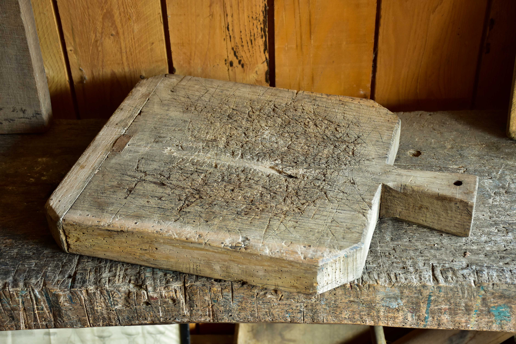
What's the depth of the cutting board handle at (429, 199) in this frame?
(A) 62.4 inches
(B) 28.8 inches
(C) 13.3 inches
(D) 6.1 inches
-> (B)
Which is nearer to the camera, would you say: the point at (159, 216) or the point at (139, 43)?
(A) the point at (159, 216)
(B) the point at (139, 43)
-> (A)
What is the true 3D distance from the point at (368, 4) to the cutting board handle at (429, 199)?
(A) 13.0 inches
(B) 6.6 inches
(C) 9.2 inches
(D) 4.7 inches
-> (A)
What distance is the point at (368, 4) from the camera at?
(A) 36.9 inches
(B) 343.8 inches
(C) 77.7 inches
(D) 163.4 inches
-> (A)
The point at (506, 152) and the point at (139, 43): distance?
(A) 31.0 inches
(B) 20.4 inches
-> (B)
How far does the camera sit from the point at (506, 152)?
(A) 34.6 inches
(B) 65.8 inches
(C) 9.6 inches
(D) 18.2 inches
-> (A)
